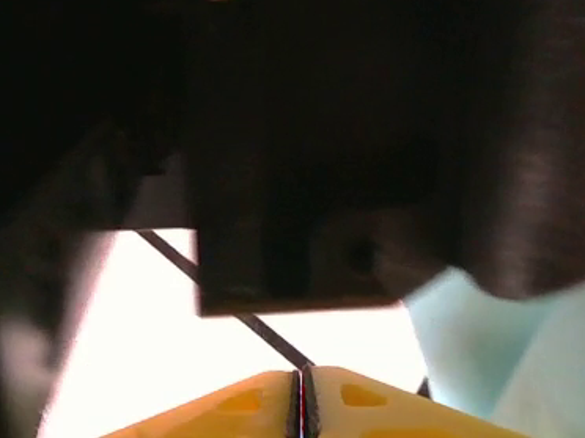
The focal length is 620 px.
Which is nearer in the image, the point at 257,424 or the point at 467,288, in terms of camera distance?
the point at 257,424

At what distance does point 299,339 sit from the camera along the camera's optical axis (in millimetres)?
135

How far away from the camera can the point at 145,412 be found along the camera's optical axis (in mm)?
170

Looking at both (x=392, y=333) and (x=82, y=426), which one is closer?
(x=392, y=333)

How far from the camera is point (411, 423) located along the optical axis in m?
0.073

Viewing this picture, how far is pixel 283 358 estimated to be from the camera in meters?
0.138

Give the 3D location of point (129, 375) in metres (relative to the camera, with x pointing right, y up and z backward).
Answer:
(-0.044, -0.042, -0.171)

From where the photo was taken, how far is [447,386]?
0.383ft

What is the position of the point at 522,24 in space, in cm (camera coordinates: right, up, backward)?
(1.3, 1.1, -3.6)

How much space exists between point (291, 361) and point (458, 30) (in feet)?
0.351

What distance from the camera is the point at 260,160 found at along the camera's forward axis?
0.041m

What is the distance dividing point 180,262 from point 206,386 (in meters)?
0.031

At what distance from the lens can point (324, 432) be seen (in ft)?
0.234

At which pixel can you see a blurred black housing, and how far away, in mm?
(384, 25), 39 mm

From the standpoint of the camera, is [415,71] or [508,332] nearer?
[415,71]

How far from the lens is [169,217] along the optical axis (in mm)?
64
